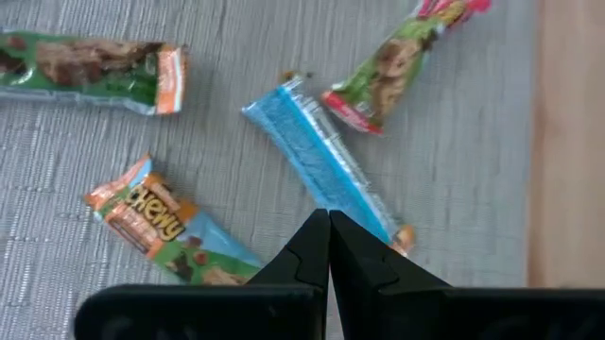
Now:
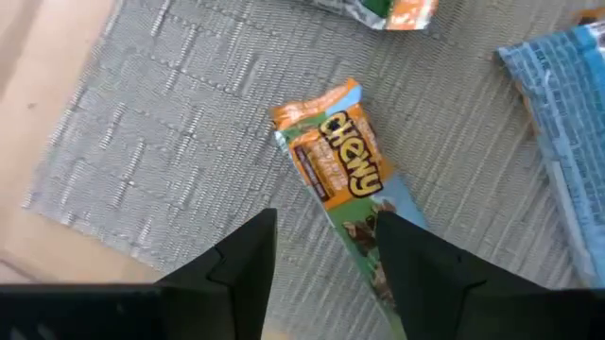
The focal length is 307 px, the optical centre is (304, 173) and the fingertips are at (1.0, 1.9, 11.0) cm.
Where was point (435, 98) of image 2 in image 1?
[213, 150]
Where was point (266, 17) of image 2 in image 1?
[57, 122]
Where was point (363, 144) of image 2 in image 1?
[161, 202]
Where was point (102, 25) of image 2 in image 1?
out of view
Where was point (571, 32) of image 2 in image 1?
[276, 90]
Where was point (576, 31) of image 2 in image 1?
[278, 89]
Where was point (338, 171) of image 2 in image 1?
[148, 228]
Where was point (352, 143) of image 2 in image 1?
[152, 204]
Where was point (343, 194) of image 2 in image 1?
[157, 243]
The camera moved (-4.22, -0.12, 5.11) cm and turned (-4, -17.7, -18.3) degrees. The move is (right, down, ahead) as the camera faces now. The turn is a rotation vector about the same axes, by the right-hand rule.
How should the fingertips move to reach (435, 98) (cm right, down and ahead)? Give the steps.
Same point in image 1: (213, 150)
Lens distortion: small
Corrected for the turn = (213, 150) rotated by (4, 17.7, 18.3) degrees = (323, 118)
Disparity in x = 323 - 435 = -112 px
Pixels from centre = 323 - 304 = 19 px
Depth = (focal length · move right - pixels from centre · move ahead) / disparity = (307 · (-4.22) - 19 · 5.11) / (-112) = (-1295.54 - 97.09) / (-112) = -1392.63 / (-112) = 12.4 cm
Right of the camera = (x - centre x) · depth / focal length = (435 - 304) · 12.4 / 307 = 5.3 cm
Down from the camera = (y - centre y) · depth / focal length = (98 - 173) · 12.4 / 307 = -3.0 cm
From the fingertips = (right, down, depth) - fingertips = (5.3, -3.0, 12.4) - (1.0, 1.9, 11.0) = (4.3, -4.9, 1.4) cm
Would the fingertips close on that exact spot? no
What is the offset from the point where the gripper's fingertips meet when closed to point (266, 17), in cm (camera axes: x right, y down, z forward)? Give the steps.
Same point in image 1: (57, 122)
Lens distortion: small
Corrected for the turn = (57, 122) rotated by (4, 17.7, 18.3) degrees = (207, 59)
Disparity in x = 207 - 266 = -59 px
Pixels from centre = 207 - 304 = -97 px
Depth = (focal length · move right - pixels from centre · move ahead) / disparity = (307 · (-4.22) - (-97) · 5.11) / (-59) = (-1295.54 - (-495.67)) / (-59) = -799.87 / (-59) = 13.6 cm
Right of the camera = (x - centre x) · depth / focal length = (266 - 304) · 13.6 / 307 = -1.7 cm
Down from the camera = (y - centre y) · depth / focal length = (17 - 173) · 13.6 / 307 = -6.9 cm
From the fingertips = (right, down, depth) - fingertips = (-1.7, -6.9, 13.6) - (1.0, 1.9, 11.0) = (-2.7, -8.8, 2.6) cm
Would the fingertips close on that exact spot? no
